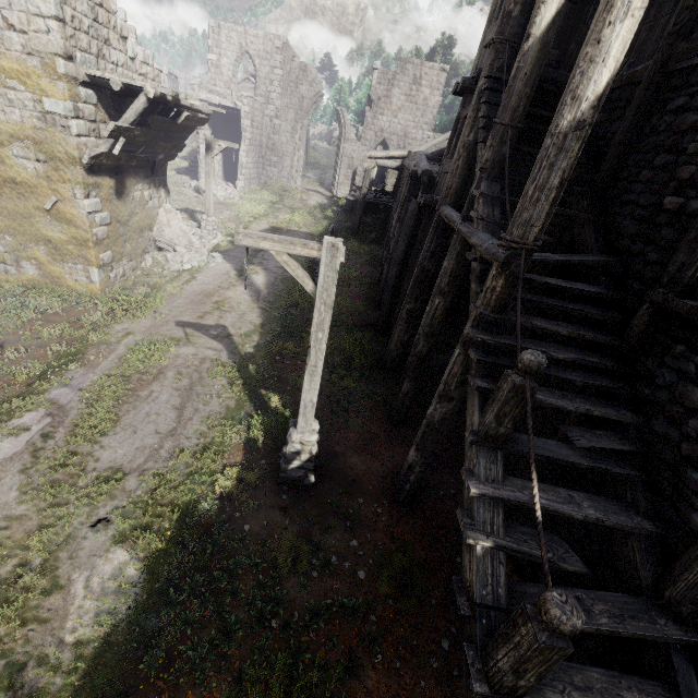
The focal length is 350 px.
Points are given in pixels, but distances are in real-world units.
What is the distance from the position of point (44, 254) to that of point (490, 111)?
13.4 metres

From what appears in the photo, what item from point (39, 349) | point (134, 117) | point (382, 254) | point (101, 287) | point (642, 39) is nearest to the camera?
point (642, 39)

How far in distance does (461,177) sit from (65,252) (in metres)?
12.2

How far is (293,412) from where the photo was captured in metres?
8.83

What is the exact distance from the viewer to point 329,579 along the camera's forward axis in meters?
5.66

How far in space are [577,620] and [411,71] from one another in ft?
117

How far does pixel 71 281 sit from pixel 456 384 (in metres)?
12.9

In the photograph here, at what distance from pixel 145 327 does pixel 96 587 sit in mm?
7404

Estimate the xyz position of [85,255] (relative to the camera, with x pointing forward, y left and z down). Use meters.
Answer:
(11.27, 8.51, -3.01)

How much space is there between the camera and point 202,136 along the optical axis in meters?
26.3

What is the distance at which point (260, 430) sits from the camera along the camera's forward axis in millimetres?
7949

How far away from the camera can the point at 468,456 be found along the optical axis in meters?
4.40

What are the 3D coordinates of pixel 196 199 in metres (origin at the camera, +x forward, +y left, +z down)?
(24.44, 10.65, -10.50)

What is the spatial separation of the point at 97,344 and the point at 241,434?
533cm

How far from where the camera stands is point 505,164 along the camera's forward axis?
5570mm

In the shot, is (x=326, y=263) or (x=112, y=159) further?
(x=112, y=159)

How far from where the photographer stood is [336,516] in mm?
6535

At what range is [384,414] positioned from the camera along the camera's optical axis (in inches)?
368

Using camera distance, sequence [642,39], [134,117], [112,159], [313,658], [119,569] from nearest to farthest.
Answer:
[313,658]
[119,569]
[642,39]
[134,117]
[112,159]

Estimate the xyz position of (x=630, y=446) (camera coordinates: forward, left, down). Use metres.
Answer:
(4.43, -3.58, 1.24)

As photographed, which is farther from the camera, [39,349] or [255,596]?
[39,349]

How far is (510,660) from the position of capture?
9.62 feet

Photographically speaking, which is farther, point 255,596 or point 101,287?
point 101,287
